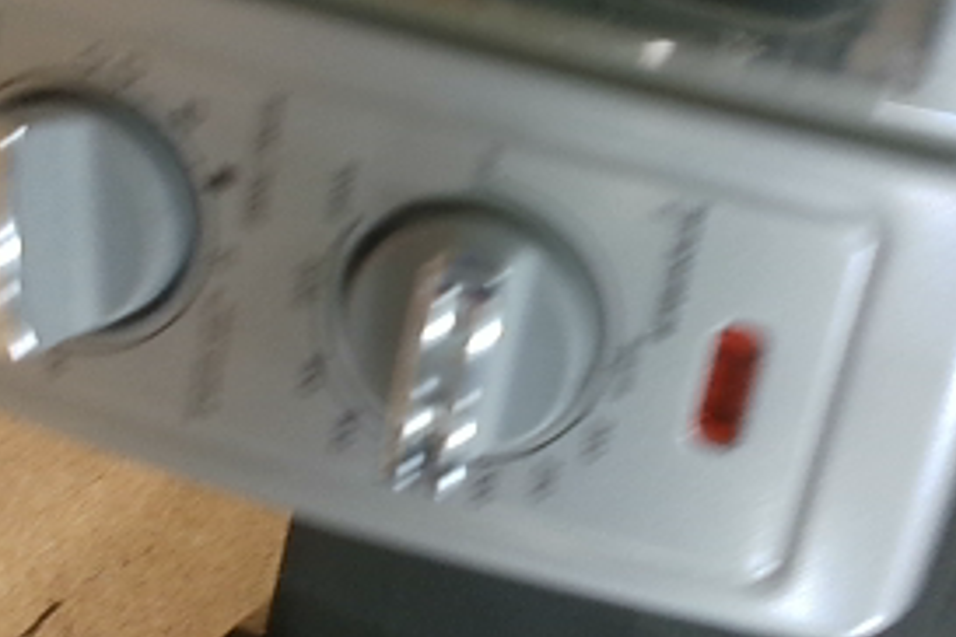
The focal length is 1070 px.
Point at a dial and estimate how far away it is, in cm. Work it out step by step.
Position in the image: (71, 197)
Endpoints: (71, 96), (71, 341)
Span in the image = 341 - 96 = 245 px
Actual span ≈ 3.5 cm
Depth = focal length · actual span / span in the image = 1070 · 3.5 / 245 = 15.3 cm
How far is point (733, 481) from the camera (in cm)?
15.7
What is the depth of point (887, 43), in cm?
14.9
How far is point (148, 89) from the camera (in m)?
0.157
